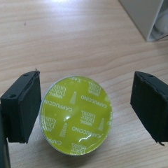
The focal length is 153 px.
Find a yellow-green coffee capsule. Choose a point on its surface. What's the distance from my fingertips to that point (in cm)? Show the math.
Where the fingertips would meet: pixel (83, 77), depth ≈ 10.8 cm
Yellow-green coffee capsule: pixel (75, 115), depth ≈ 10.2 cm
Ahead = object depth − fingertip depth = 10.2 − 10.8 = -0.6 cm
Right of the fingertips ≈ -0.5 cm
Down from the fingertips ≈ 2.6 cm
Distance = √(ahead² + right² + down²) = √((-0.6)² + (-0.5)² + 2.6²) = 2.7 cm
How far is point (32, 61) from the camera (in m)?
0.17
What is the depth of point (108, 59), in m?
0.18
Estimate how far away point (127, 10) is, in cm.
22.2
